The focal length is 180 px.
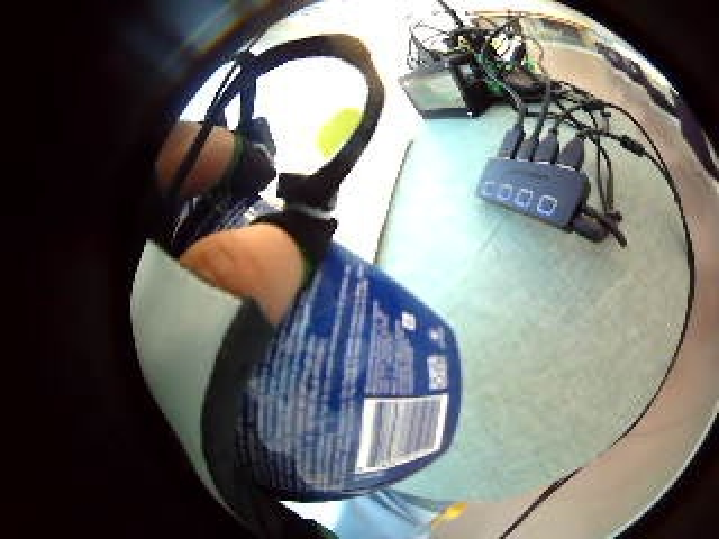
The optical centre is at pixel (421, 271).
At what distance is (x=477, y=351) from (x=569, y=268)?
9.6cm

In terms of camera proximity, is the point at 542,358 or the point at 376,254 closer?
the point at 542,358

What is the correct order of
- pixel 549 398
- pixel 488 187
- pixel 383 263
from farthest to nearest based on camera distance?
pixel 383 263 → pixel 488 187 → pixel 549 398

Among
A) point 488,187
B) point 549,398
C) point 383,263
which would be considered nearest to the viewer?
point 549,398

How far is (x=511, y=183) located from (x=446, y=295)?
0.355 ft

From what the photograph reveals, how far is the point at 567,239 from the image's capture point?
0.114 m

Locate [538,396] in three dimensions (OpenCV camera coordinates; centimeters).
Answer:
(8.5, 9.1, 9.6)

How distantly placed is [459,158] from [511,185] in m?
0.113

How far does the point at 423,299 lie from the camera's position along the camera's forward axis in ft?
0.561

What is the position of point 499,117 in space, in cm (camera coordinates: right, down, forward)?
(11.4, -22.5, 18.9)

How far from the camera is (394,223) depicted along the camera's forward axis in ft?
0.736

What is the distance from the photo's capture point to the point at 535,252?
126mm

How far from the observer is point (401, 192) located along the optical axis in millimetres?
238

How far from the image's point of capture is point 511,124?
17.5cm

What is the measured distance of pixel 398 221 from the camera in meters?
0.221

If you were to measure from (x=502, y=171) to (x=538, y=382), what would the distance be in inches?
6.54

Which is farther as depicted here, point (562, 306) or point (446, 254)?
point (446, 254)

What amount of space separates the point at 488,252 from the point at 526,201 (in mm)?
55

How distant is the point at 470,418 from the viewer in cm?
11.6

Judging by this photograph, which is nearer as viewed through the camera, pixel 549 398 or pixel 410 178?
pixel 549 398

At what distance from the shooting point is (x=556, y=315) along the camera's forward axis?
10.7cm

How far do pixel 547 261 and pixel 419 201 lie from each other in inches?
6.18

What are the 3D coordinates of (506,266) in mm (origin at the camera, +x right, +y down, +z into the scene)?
(68, -4, 137)
